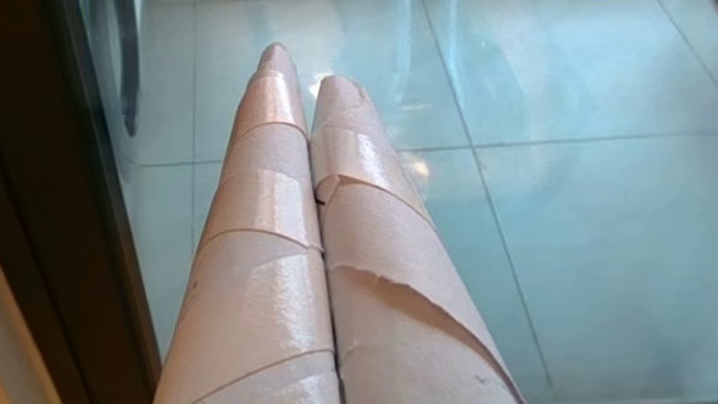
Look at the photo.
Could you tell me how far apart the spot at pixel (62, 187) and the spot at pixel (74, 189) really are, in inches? approximately 0.4 inches
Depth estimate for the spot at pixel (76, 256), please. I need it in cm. approximately 62.0 centimeters
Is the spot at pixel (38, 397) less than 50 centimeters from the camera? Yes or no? no
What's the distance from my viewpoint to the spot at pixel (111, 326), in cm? approximately 70.4 centimeters
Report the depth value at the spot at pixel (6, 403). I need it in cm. approximately 60.1 centimeters
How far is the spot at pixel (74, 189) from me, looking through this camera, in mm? approximately 559 millimeters
